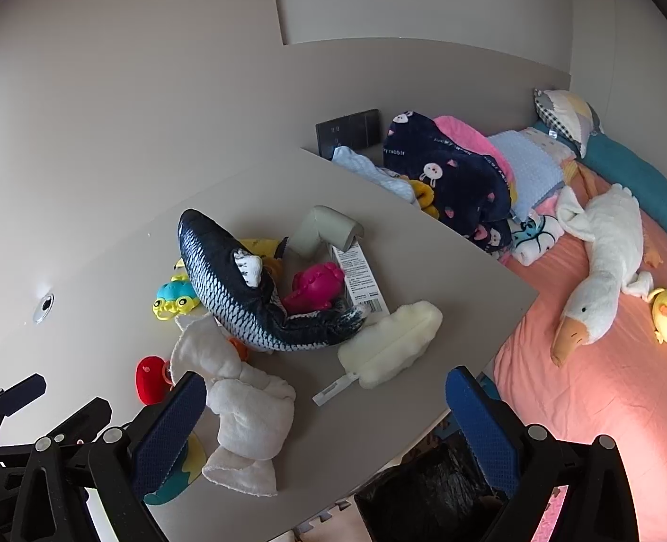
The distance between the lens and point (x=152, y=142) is 36.4 cm.
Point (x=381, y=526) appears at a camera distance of 57.3 cm.
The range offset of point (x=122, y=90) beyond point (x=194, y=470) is 10.6 cm.
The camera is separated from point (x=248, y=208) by 41.1 cm.
